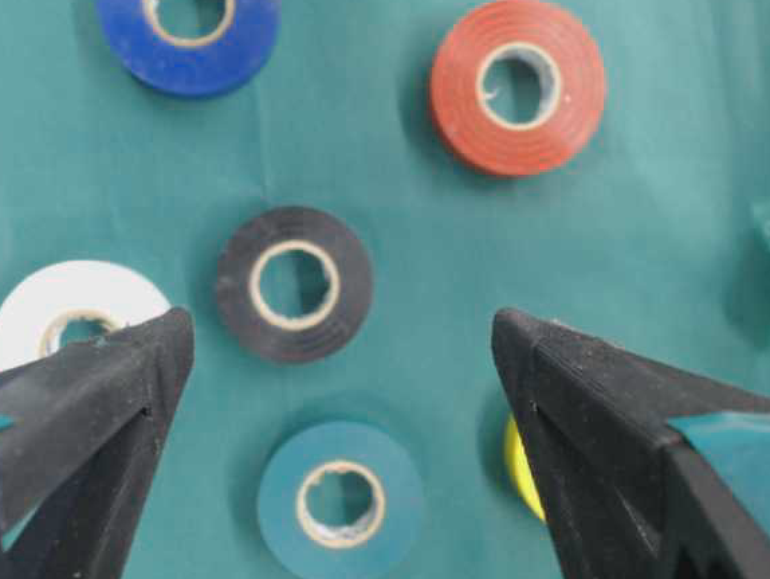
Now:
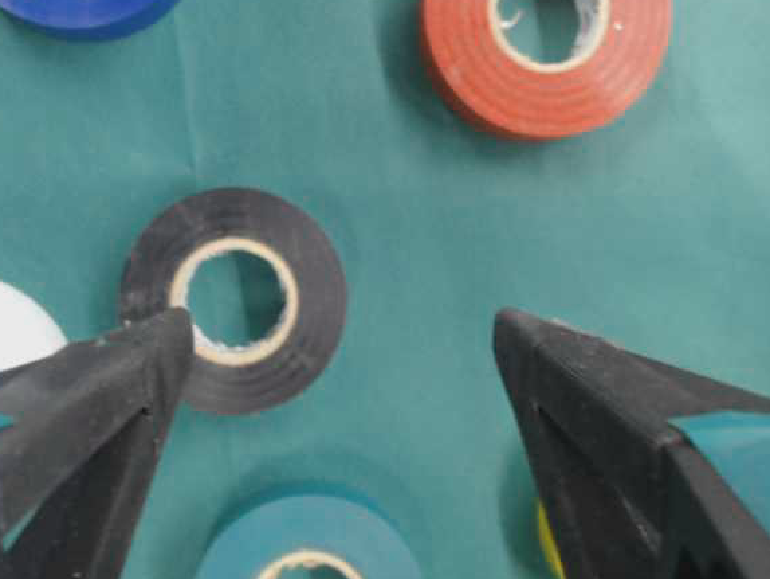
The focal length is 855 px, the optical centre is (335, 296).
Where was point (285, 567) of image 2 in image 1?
[325, 472]
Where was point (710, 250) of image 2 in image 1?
[634, 257]
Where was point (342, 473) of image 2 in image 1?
[366, 410]
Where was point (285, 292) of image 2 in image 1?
[329, 279]
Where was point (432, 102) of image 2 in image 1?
[436, 147]
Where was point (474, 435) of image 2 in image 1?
[460, 386]
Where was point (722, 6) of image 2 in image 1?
[646, 82]
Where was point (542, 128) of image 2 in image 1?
[512, 168]
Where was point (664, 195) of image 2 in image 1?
[601, 217]
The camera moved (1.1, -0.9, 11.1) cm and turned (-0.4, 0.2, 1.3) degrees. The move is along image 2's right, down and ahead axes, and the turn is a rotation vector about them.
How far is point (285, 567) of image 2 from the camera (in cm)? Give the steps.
In image 1: (325, 472)
Lens distortion: small
With the camera's turn undone = (325, 472) rotated by (0.4, -0.2, -1.3) degrees = (326, 466)
Shift in y = 466 - 567 = -101 px
Pixels from centre = 466 - 296 = 170 px
Depth = (focal length * move down - pixels from centre * move ahead) / shift = (855 * (-0.9) - 170 * 11.1) / (-101) = (-769.5 - 1887) / (-101) = -2656.5 / (-101) = 26.3 cm
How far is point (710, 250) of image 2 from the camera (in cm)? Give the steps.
In image 1: (634, 257)
Lens distortion: small
With the camera's turn undone = (634, 257) rotated by (0.4, -0.2, -1.3) degrees = (630, 244)
Shift in x = 630 - 710 = -80 px
Pixels from centre = 630 - 335 = 295 px
Depth = (focal length * move right - pixels from centre * move ahead) / shift = (855 * 1.1 - 295 * 11.1) / (-80) = (940.5 - 3274.5) / (-80) = -2334 / (-80) = 29.2 cm
